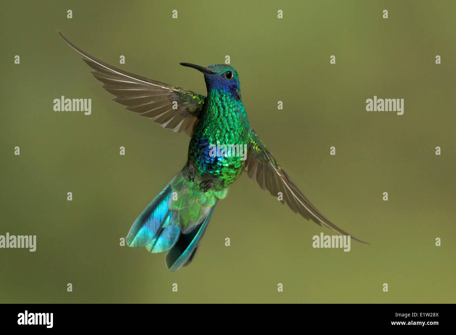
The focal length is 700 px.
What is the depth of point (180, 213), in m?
0.364
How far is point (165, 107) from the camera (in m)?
0.356
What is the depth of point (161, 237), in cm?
35.9
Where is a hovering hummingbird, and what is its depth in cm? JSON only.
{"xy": [202, 162], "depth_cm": 34.2}
